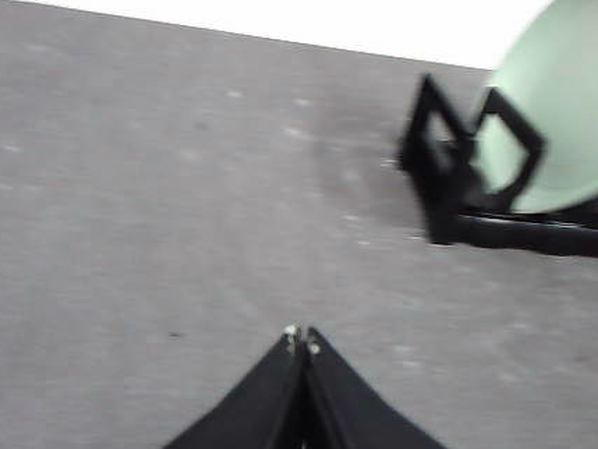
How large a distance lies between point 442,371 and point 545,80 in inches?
10.89

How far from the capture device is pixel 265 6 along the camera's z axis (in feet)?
2.443

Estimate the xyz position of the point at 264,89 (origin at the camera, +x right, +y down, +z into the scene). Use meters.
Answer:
(-0.034, -0.130, 0.611)

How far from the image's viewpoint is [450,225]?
425 millimetres

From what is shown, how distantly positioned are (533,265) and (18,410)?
0.319 metres

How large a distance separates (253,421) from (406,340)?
256 millimetres

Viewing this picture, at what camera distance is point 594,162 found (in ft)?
1.329

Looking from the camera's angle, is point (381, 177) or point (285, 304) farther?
point (381, 177)

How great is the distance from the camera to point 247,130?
525mm

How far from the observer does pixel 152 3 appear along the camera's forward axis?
2.399 ft

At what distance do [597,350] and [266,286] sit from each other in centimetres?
18.9

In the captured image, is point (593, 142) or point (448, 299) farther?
point (593, 142)

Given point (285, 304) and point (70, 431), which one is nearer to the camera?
point (70, 431)

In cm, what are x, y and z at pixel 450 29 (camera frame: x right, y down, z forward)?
(18.8, -24.2, 78.6)

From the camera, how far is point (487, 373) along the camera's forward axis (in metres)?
0.326

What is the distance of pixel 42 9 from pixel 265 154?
37.9 cm

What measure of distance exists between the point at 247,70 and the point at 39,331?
0.416m

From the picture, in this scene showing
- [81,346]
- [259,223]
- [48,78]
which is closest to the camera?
[81,346]

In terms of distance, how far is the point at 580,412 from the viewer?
313 millimetres

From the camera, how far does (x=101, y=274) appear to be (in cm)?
33.7

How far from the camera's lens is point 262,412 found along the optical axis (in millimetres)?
94

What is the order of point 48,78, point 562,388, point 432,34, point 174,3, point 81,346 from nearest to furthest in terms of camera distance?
point 81,346, point 562,388, point 48,78, point 174,3, point 432,34

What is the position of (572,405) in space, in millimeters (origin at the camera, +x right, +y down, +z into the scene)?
(136, 90, 317)
